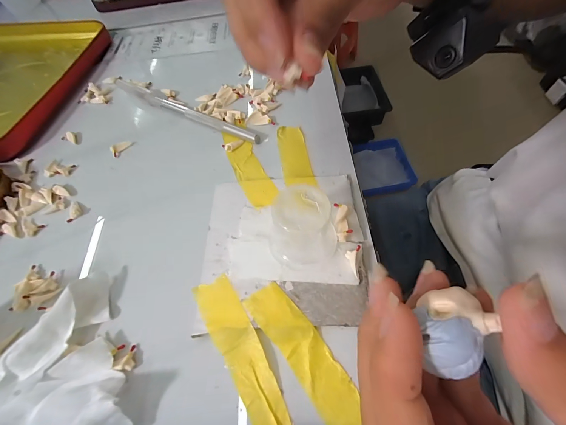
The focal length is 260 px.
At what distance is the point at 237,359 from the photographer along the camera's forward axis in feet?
0.419

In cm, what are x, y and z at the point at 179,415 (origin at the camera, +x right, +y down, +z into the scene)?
(-4.7, 9.2, 11.9)

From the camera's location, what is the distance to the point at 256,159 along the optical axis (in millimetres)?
192

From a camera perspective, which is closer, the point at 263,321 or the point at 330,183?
the point at 263,321

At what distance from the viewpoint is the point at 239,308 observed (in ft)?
0.447

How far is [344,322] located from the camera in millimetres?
129

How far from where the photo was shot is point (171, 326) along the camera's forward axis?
14.2 centimetres

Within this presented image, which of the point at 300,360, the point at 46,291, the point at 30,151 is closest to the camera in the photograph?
the point at 300,360

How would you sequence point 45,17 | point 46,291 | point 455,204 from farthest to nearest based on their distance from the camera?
1. point 45,17
2. point 455,204
3. point 46,291

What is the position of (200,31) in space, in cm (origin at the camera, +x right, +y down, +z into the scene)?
(-9.2, -20.0, 29.3)

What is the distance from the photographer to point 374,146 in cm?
110.0

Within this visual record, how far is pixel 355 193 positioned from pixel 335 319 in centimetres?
7.7

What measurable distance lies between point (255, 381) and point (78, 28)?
1.317ft

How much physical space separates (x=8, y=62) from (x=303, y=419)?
0.477 m

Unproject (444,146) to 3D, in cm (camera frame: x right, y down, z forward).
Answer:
(41.8, -17.0, 67.8)

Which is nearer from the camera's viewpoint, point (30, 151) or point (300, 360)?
point (300, 360)

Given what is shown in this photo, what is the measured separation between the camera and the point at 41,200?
187 millimetres

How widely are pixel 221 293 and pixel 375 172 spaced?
1027 mm

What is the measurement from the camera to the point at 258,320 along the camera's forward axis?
13.2 cm

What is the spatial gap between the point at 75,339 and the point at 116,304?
0.90 inches

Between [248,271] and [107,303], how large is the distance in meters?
0.080

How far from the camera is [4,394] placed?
0.407ft

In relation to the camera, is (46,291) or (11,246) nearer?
(46,291)
